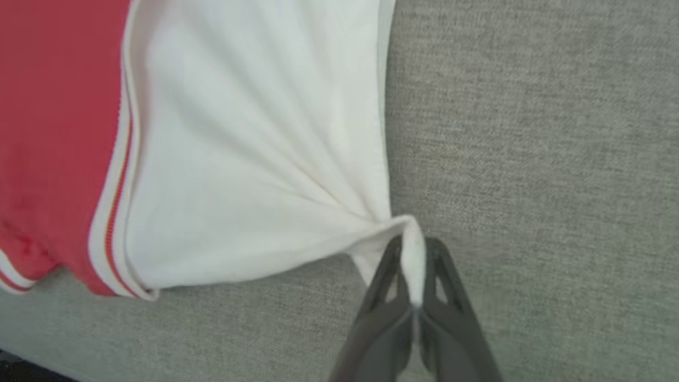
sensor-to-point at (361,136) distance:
12.8 centimetres
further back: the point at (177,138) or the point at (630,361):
the point at (177,138)
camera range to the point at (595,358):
11.1 centimetres
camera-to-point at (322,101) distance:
13.4 centimetres
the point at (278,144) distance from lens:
14.0 centimetres
